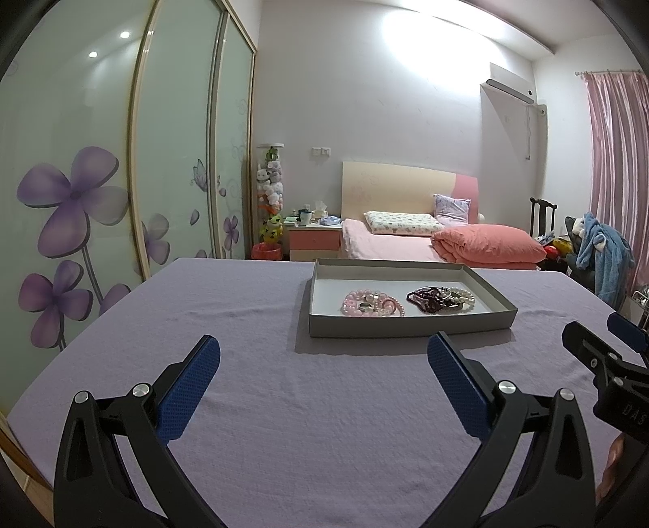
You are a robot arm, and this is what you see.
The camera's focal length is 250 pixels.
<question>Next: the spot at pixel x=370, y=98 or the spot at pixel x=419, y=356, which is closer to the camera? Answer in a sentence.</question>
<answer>The closer one is the spot at pixel x=419, y=356.</answer>
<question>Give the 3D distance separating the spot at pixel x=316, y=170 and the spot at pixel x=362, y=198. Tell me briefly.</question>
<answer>Looks like 1.7 ft.</answer>
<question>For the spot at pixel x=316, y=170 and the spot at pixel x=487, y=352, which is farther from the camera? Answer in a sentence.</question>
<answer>It would be the spot at pixel x=316, y=170.</answer>
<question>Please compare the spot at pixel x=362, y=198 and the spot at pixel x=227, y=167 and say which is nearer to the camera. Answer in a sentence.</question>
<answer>That would be the spot at pixel x=227, y=167.</answer>
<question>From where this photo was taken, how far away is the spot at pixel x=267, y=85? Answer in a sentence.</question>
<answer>It's about 6.3 ft away.</answer>
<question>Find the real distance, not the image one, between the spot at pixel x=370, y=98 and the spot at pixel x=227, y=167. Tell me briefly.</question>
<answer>Just about 4.9 ft.</answer>
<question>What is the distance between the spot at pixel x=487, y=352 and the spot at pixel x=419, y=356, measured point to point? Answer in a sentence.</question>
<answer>That's roughly 0.3 ft.</answer>
